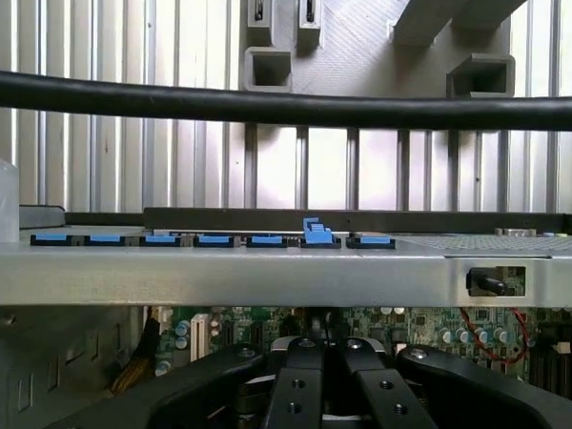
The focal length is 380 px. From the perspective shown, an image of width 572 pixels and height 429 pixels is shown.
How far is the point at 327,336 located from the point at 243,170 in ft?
0.61

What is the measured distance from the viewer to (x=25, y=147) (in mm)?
288

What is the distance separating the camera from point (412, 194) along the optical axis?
0.957 ft

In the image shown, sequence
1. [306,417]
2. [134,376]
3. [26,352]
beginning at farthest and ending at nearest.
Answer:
[134,376], [26,352], [306,417]

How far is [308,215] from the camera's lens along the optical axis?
0.28 meters

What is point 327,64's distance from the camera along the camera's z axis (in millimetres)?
285

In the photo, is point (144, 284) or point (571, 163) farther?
point (571, 163)

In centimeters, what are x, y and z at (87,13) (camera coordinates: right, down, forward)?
(-15.2, -15.3, 28.9)

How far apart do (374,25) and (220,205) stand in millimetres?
181

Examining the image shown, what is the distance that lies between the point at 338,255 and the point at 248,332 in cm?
17.2

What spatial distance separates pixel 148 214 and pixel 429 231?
0.21 metres

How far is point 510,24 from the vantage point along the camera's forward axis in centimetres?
29.1

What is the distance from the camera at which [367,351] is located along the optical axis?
0.365 feet

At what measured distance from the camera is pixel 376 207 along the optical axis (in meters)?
0.29

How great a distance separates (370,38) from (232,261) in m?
0.24

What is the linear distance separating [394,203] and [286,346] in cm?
19.9

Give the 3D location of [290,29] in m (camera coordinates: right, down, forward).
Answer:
(0.003, -0.140, 0.283)

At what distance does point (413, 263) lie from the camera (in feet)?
0.39

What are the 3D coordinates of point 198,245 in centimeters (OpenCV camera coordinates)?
(-3.1, 1.1, 13.6)

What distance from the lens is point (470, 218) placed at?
0.27 metres

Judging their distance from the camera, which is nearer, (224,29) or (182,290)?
(182,290)

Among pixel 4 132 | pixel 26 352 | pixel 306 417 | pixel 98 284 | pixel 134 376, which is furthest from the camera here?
pixel 4 132
